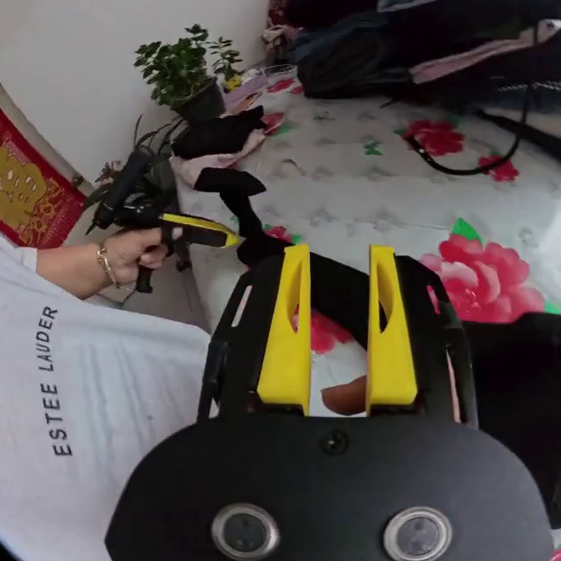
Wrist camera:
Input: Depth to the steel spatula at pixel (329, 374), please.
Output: This photo doesn't show any steel spatula.
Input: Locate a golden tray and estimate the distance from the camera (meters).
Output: No golden tray in view, so I can't say.
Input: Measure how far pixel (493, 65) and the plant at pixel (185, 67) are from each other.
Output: ~1.056 metres
